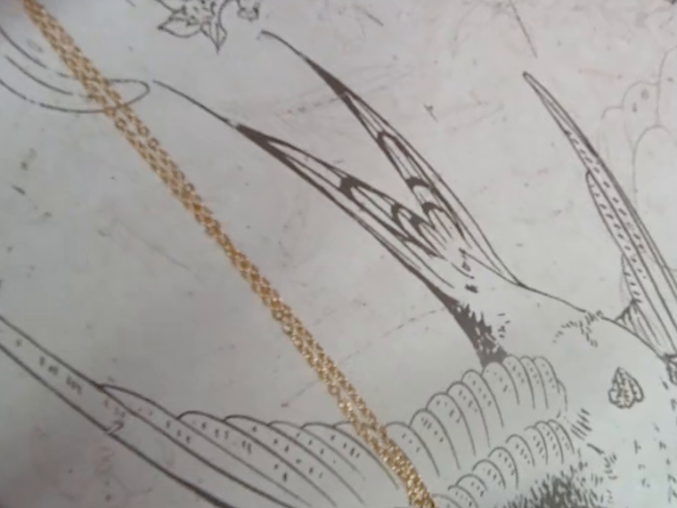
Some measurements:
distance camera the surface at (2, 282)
About 139mm.

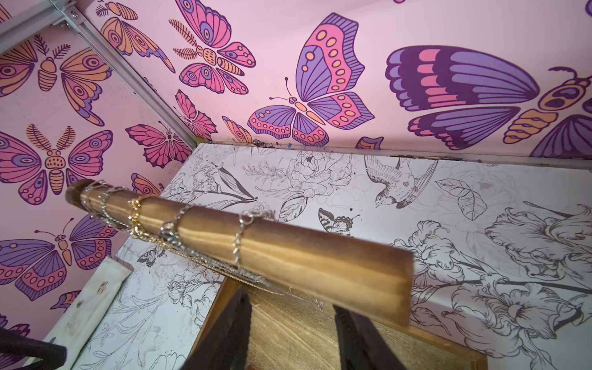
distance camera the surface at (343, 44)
About 289mm.

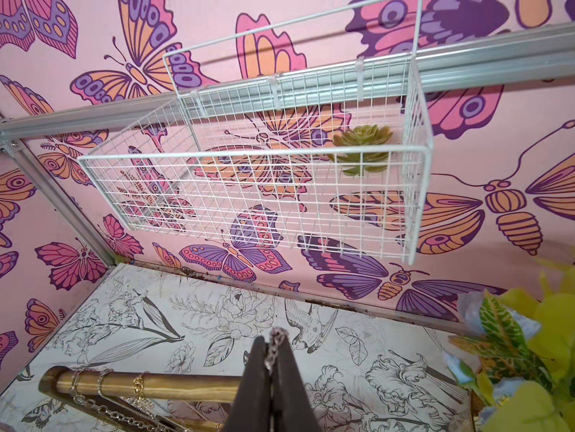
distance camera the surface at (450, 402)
About 374mm.

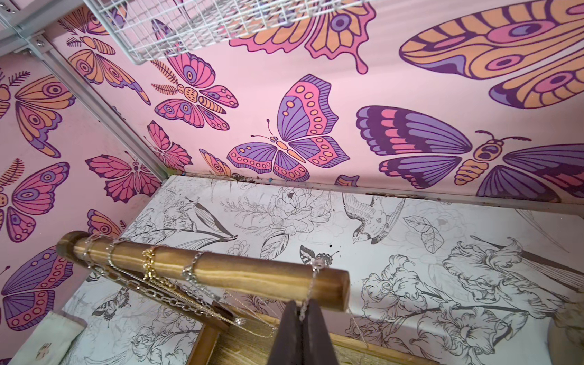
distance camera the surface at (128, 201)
About 691mm.

